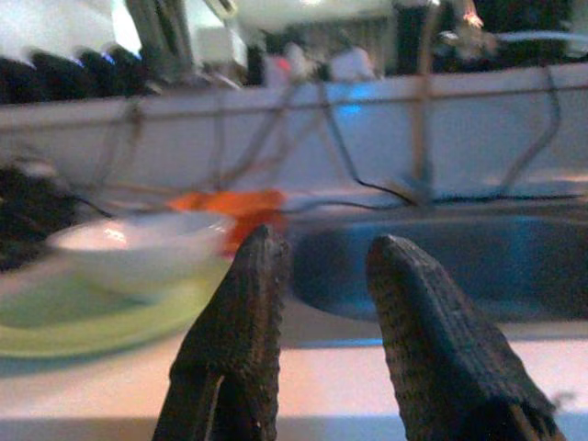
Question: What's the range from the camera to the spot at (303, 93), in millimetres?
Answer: Its depth is about 667 mm.

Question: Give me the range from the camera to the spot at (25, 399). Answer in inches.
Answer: Estimated at 9.0 in.

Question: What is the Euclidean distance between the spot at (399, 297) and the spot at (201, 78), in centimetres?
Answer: Straight line: 63.9 cm.

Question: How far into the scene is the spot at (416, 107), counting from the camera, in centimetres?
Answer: It's roughly 66.1 cm from the lens.

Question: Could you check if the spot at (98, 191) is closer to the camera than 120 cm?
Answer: Yep

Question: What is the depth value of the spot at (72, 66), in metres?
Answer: 0.753 m from the camera.

